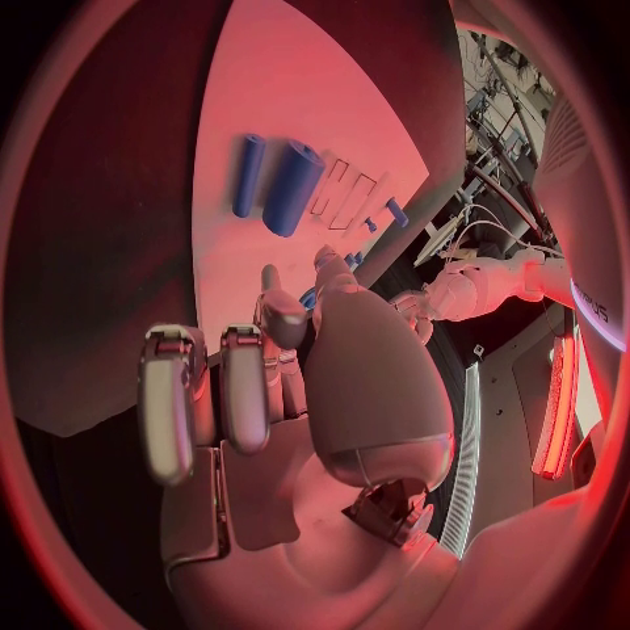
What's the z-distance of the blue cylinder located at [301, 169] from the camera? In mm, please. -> It's about 109 mm away.
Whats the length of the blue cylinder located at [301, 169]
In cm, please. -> Around 6 cm, longest side.
